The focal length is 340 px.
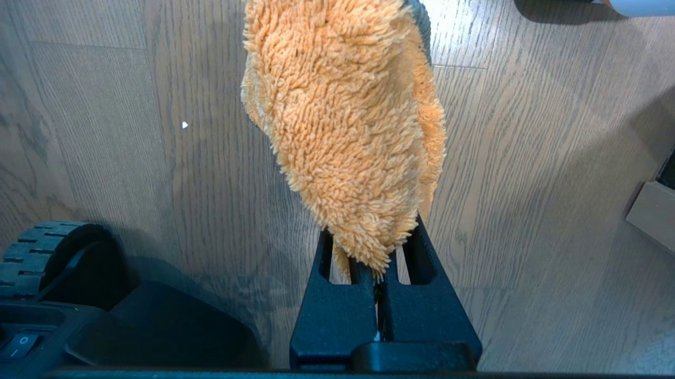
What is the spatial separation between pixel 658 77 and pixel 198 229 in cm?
58.1

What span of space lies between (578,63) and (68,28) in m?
0.548

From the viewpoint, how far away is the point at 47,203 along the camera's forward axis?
1.479 ft

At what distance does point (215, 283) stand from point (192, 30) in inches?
13.48

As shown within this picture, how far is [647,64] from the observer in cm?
36.3

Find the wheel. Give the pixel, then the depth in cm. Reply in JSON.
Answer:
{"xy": [47, 252], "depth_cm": 37.0}

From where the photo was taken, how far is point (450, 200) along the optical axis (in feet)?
1.432

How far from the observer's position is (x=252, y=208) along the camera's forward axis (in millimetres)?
447

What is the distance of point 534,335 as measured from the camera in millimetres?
529

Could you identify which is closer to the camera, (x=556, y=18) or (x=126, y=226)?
(x=556, y=18)

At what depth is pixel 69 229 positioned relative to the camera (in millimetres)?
396

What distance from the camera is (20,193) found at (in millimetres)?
445

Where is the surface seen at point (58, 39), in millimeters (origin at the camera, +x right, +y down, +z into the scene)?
(-300, -163, 363)

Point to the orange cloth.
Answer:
(343,105)

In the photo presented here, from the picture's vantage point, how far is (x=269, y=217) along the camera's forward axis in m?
0.452

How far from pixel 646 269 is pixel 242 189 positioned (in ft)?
1.877

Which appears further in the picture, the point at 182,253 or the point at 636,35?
the point at 182,253

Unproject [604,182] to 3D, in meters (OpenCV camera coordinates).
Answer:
(0.336, -0.011, 0.421)
